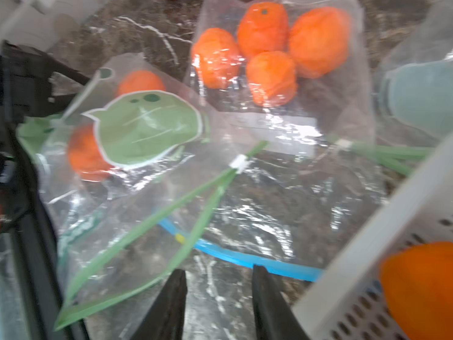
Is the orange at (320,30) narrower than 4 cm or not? no
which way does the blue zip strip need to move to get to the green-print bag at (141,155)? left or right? left
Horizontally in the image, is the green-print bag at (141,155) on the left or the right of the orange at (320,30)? left
